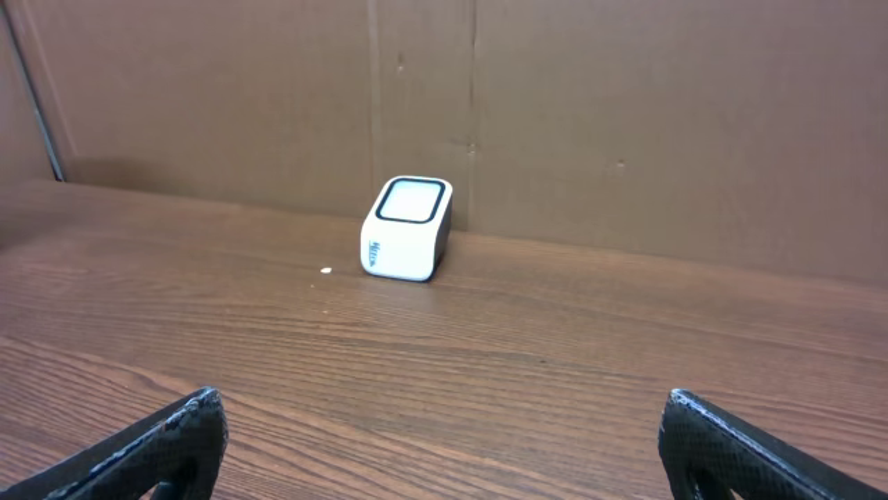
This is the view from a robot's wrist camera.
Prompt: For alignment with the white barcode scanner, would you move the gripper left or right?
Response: left

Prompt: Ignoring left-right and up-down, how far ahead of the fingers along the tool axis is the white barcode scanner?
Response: around 0.397 m

